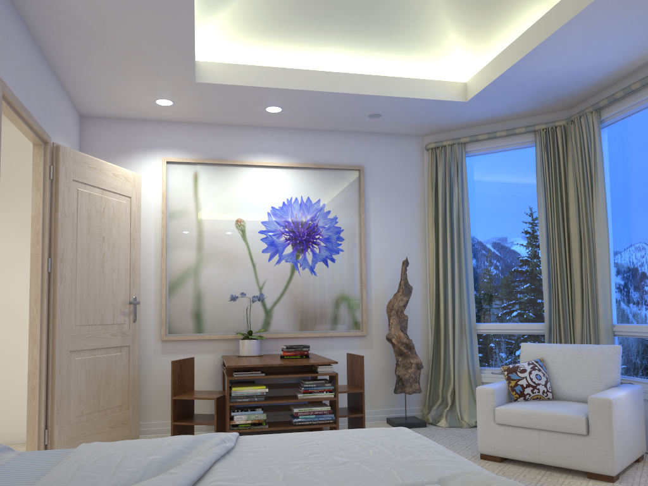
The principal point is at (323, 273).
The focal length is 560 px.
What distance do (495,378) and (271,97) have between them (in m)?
2.83

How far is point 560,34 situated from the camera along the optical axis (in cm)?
321

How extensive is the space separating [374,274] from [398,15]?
2.04m

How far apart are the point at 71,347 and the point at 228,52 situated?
88.5 inches

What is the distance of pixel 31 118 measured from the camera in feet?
10.2

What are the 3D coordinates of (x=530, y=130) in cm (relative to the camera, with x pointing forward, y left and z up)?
(448, -165, 114)

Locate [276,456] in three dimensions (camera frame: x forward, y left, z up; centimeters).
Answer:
(161, 14, -53)

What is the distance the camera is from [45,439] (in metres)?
3.37

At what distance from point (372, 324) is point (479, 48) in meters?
2.31

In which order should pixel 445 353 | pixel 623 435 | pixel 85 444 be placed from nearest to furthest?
pixel 85 444, pixel 623 435, pixel 445 353

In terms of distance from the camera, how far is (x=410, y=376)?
451cm

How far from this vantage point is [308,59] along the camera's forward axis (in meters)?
4.03

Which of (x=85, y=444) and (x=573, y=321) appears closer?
(x=85, y=444)

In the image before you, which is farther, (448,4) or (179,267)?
(179,267)

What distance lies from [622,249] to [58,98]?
4.01 meters

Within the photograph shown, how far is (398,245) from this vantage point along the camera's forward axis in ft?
16.1

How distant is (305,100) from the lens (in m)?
4.14

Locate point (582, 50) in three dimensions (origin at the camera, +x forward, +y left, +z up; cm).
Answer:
(340, -157, 135)

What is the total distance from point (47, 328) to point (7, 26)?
172 centimetres

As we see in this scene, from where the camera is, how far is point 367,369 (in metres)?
4.77

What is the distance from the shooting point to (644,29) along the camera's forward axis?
3162 mm

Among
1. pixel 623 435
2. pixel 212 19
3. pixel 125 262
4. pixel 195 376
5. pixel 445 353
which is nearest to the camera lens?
pixel 623 435
